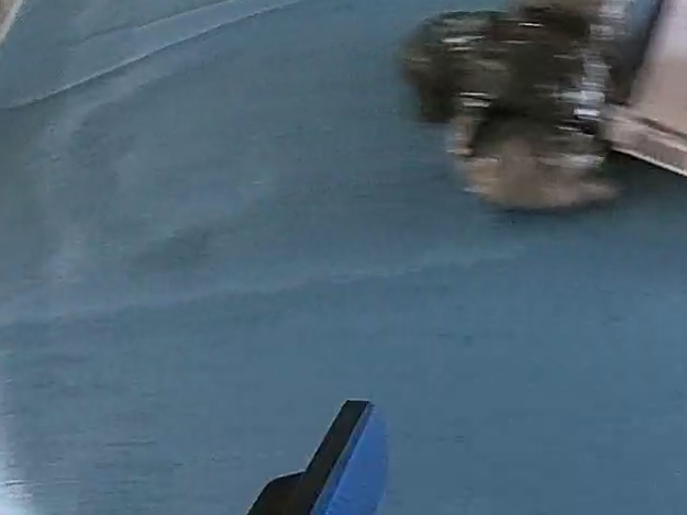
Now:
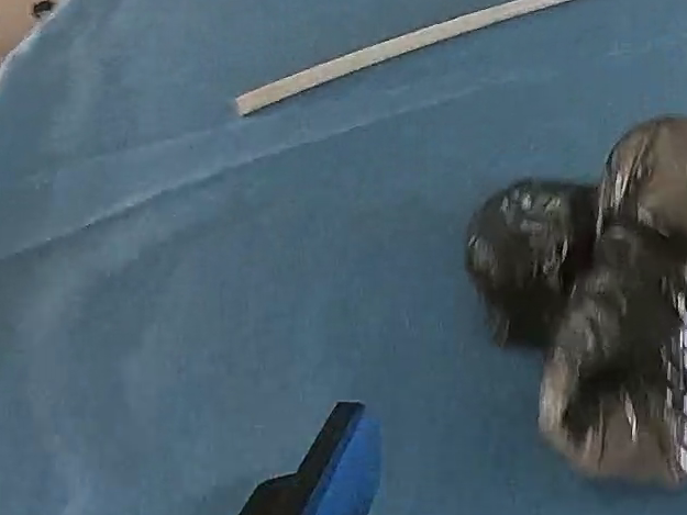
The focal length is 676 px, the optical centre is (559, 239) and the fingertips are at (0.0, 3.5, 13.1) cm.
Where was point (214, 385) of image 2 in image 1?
[193, 169]
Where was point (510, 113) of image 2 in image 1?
out of view
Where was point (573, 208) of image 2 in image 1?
[491, 21]
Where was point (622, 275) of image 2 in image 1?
[517, 44]
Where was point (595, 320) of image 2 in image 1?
[490, 71]
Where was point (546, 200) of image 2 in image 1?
[472, 20]
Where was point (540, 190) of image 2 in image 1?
[468, 16]
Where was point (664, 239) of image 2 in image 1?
[553, 20]
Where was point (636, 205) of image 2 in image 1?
out of view
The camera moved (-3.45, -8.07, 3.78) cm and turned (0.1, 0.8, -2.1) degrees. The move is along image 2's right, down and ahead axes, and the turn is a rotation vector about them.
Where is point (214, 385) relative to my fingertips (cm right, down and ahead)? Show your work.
Match in image 1: (193, 169)
Lens distortion: too large to triangulate
Depth by eye ≈ 19.5 cm
Right of the camera ≈ -11.2 cm
Down from the camera ≈ 4.8 cm
From the fingertips = (right, down, depth) − fingertips = (-11.2, 4.8, 19.5) − (0.0, 3.5, 13.1) = (-11.2, 1.3, 6.4) cm
Between the fingers? no
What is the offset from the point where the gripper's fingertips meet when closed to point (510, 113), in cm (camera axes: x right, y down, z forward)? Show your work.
Match in image 1: out of view, so can't triangulate
Depth by eye ≈ 29.3 cm
Right of the camera = (x − centre x) × depth / focal length = (510 − 559) × 29.3 / 676 = -2.1 cm
Down from the camera = (y − centre y) × depth / focal length = (113 − 239) × 29.3 / 676 = -5.5 cm
From the fingertips = (right, down, depth) − fingertips = (-2.1, -5.5, 29.3) − (0.0, 3.5, 13.1) = (-2.1, -9.0, 16.2) cm
Between the fingers? no
